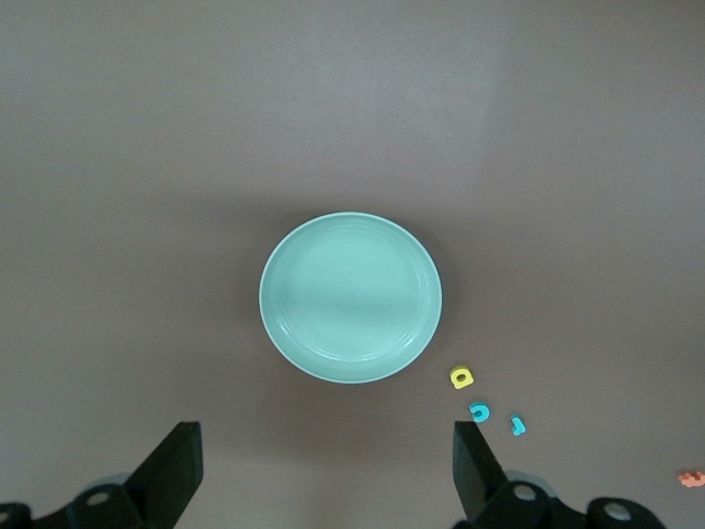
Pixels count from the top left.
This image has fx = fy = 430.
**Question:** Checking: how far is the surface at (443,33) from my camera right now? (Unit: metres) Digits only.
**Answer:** 0.412

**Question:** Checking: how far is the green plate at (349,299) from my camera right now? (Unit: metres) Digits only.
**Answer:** 0.486

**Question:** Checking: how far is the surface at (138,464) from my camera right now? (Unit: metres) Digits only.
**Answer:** 0.556

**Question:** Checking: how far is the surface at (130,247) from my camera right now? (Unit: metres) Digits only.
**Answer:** 0.474

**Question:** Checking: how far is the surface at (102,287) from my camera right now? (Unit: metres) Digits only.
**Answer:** 0.487

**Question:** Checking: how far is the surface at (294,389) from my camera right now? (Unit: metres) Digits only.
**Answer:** 0.523

